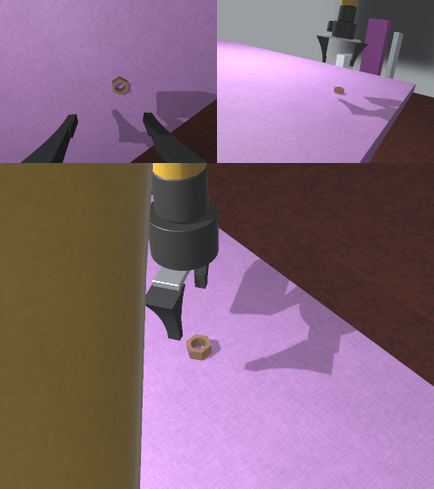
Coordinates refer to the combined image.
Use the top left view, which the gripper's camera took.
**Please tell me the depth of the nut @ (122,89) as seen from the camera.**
roughly 176 mm

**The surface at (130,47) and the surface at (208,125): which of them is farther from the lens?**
the surface at (208,125)

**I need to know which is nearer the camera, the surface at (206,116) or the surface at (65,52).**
the surface at (65,52)

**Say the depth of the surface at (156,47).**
roughly 155 mm

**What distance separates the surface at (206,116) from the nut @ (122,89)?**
roughly 1804 mm

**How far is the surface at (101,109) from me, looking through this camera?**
roughly 202 mm

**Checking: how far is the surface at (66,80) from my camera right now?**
roughly 179 mm

